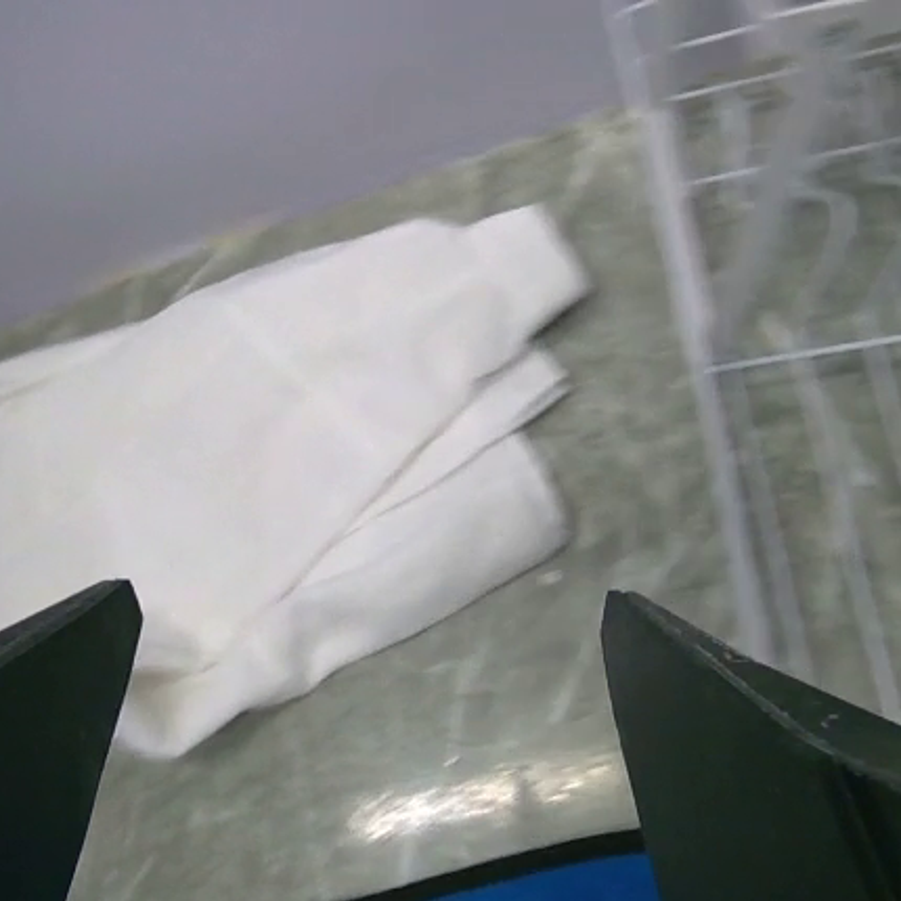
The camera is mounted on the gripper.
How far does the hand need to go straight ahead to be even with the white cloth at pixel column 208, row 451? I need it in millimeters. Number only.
223

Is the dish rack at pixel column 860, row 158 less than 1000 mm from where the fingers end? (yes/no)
Yes.

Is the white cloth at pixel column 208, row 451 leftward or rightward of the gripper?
left

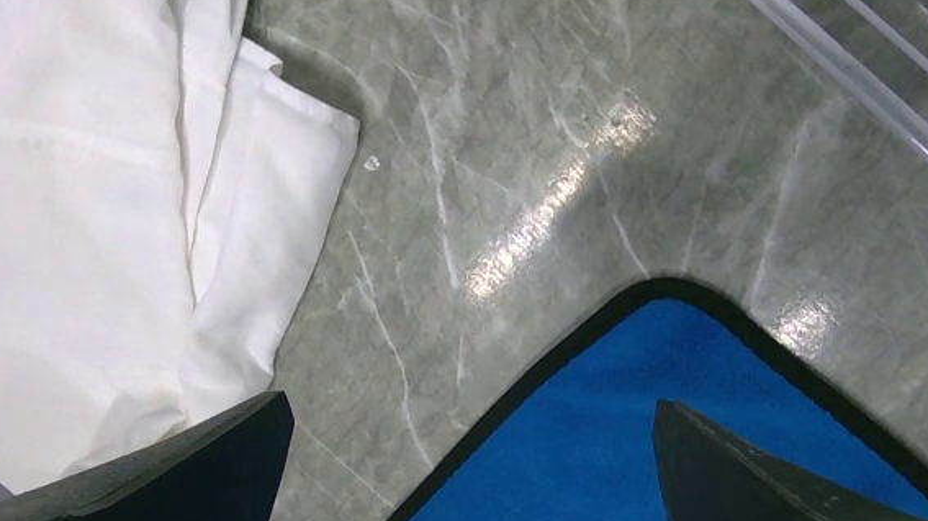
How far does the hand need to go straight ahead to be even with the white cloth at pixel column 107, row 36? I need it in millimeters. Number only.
190

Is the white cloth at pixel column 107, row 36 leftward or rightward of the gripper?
left

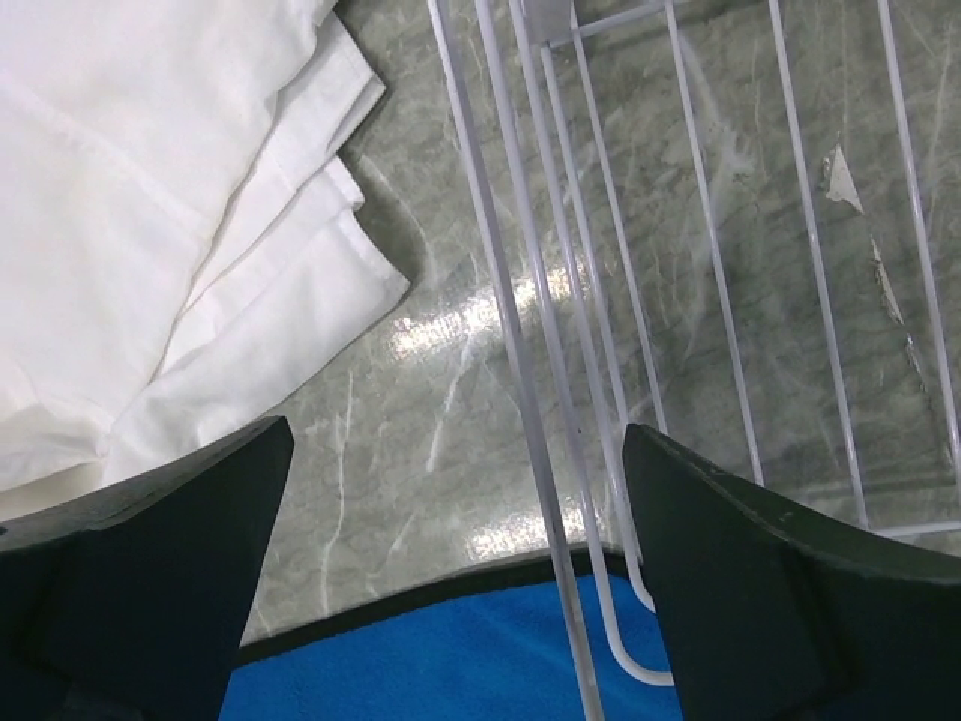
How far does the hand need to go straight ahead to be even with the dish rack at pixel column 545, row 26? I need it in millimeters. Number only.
164

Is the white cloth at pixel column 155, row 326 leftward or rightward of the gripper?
left

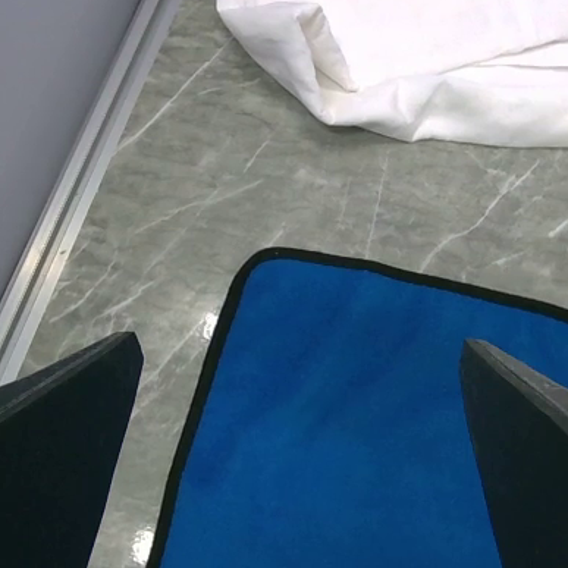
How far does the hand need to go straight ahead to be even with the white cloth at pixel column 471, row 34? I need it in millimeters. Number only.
327

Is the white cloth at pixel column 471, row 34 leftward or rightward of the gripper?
right

